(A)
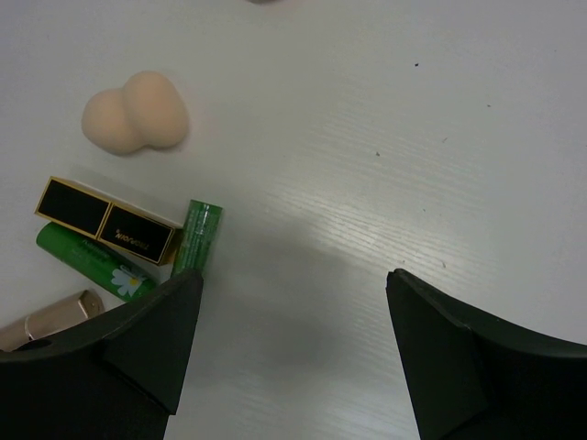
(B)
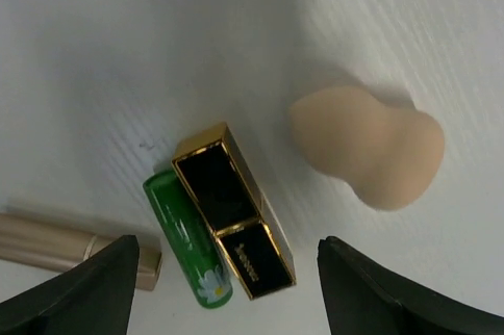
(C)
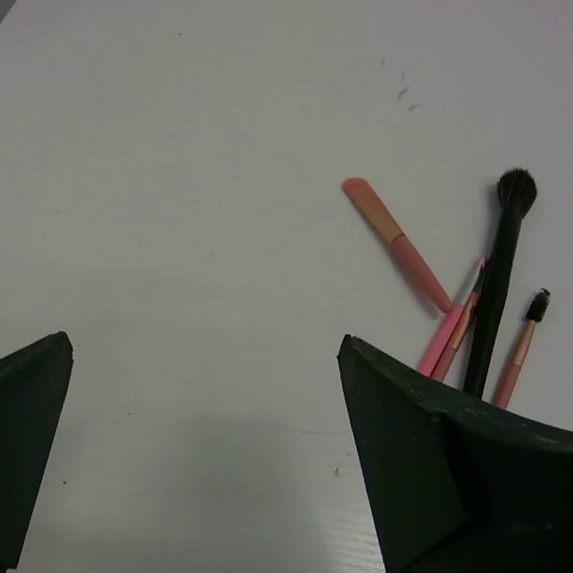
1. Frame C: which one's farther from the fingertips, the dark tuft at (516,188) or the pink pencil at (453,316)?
The dark tuft.
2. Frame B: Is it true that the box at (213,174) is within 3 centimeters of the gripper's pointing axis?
Yes.
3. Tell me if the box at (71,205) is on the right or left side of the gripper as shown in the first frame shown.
Left.
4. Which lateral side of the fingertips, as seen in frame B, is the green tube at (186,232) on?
Left.
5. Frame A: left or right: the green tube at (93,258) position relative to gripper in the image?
Left.
